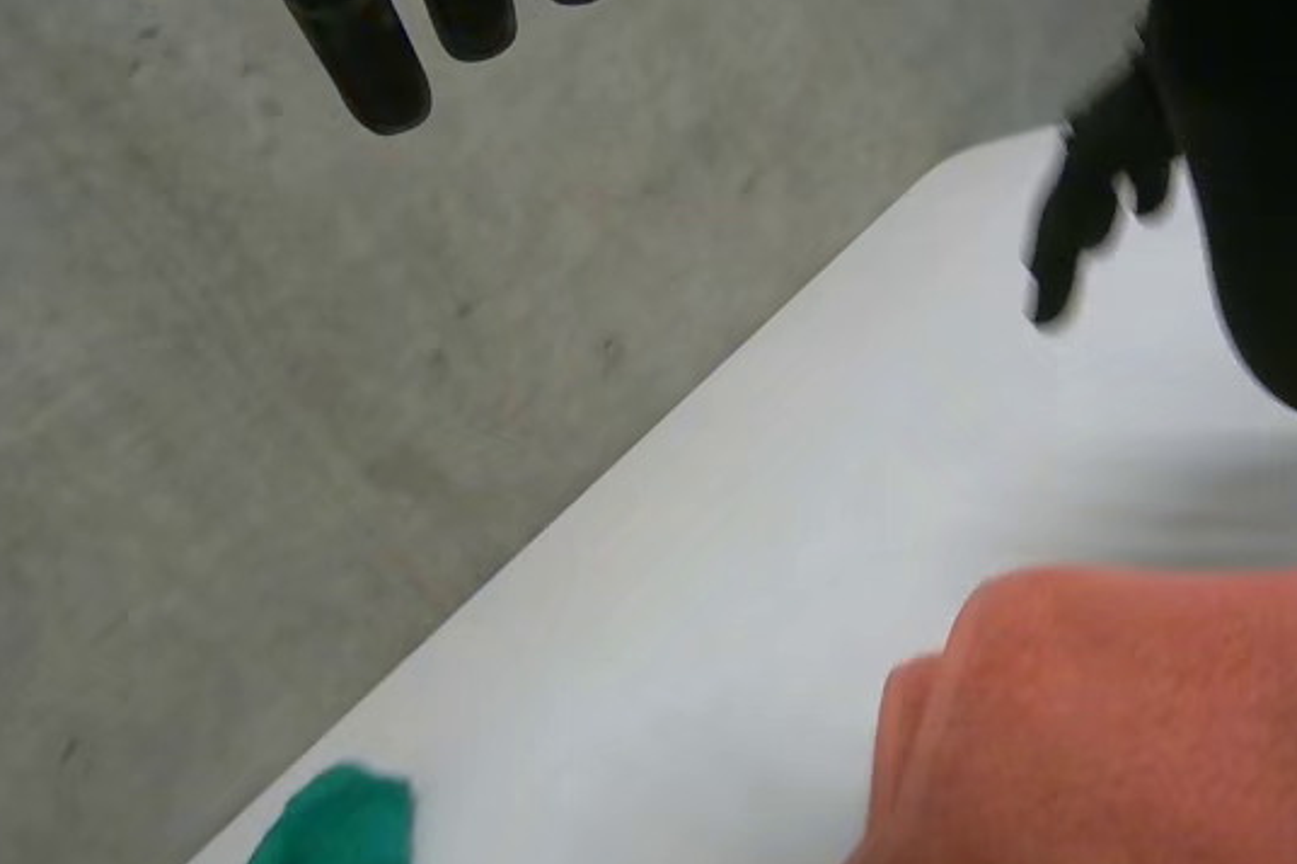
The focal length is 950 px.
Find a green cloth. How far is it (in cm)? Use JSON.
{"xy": [342, 836], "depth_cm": 43.5}
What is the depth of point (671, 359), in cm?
80.0
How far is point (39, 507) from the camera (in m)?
0.547
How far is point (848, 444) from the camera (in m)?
0.562
